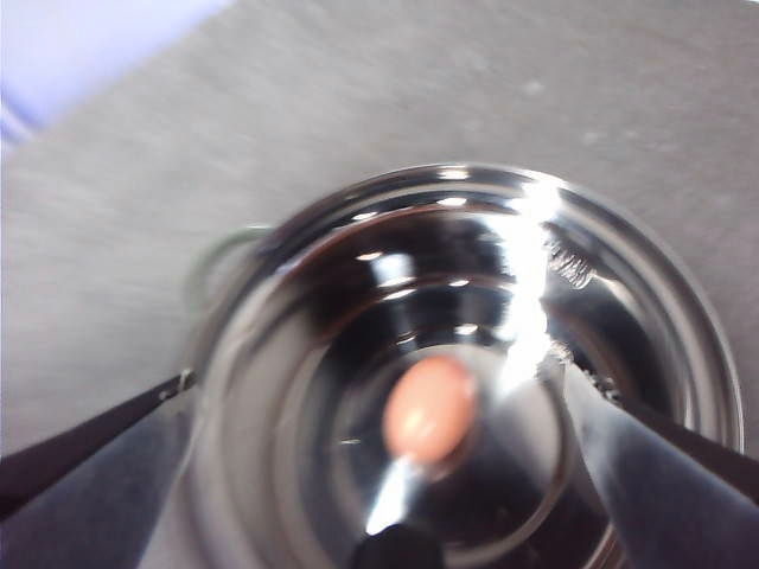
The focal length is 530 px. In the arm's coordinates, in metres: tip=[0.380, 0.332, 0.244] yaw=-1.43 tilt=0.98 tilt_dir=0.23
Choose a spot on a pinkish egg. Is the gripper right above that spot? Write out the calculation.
Pinkish egg: at (431, 410)
Where the gripper would land: (433, 531)
Offset right in the image ≈ 0.003 m
Offset up in the image ≈ 0.046 m
Image right, in the arm's axes = (cos(yaw), sin(yaw)) = (cos(-1.43), sin(-1.43)) = (0.140, -0.990)
Image up, in the arm's axes = (-sin(yaw), cos(yaw)) = (0.990, 0.140)
Move = offset right * image right + offset up * image up = 0.003 * (0.140, -0.990) + 0.046 * (0.990, 0.140) = (0.046, 0.003) m
New position = tip + move = (0.380, 0.332) + (0.046, 0.003) = (0.426, 0.335) m
Distance to move = sqrt(0.046^2 + 0.003^2) = 0.046 m
Lined up (within 0.02 m)? 0.046 >= 0.02, so no
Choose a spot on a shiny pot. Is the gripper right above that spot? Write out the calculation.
Shiny pot: at (665, 273)
Where the gripper would land: (433, 531)
Offset right in the image ≈ 0.108 m
Offset up in the image ≈ 0.079 m
Image right, in the arm's axes = (cos(yaw), sin(yaw)) = (cos(-1.43), sin(-1.43)) = (0.140, -0.990)
Image up, in the arm's axes = (-sin(yaw), cos(yaw)) = (0.990, 0.140)
Move = offset right * image right + offset up * image up = 0.108 * (0.140, -0.990) + 0.079 * (0.990, 0.140) = (0.093, -0.096) m
New position = tip + move = (0.380, 0.332) + (0.093, -0.096) = (0.473, 0.236) m
Distance to move = sqrt(0.093^2 + (-0.096)^2) = 0.134 m
Lined up (within 0.02 m)? 0.134 >= 0.02, so no
